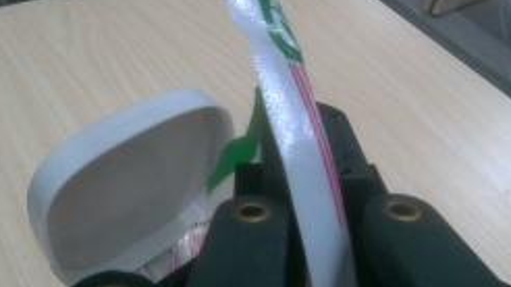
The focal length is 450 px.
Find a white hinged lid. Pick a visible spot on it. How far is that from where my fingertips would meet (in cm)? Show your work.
Where the fingertips would meet: at (292, 132), depth ~ 11.2 cm
White hinged lid: at (129, 177), depth ~ 14.6 cm
Forward = object depth - fingertip depth = 14.6 - 11.2 = 3.4 cm
Right of the fingertips ~ -5.0 cm
Down from the fingertips ~ 1.7 cm
Total distance = sqrt(forward**2 + right**2 + down**2) = sqrt(3.4**2 + (-5.0)**2 + 1.7**2) = 6.3 cm
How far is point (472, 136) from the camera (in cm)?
42.2
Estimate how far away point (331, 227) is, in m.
0.074
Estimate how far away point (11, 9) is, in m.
0.441
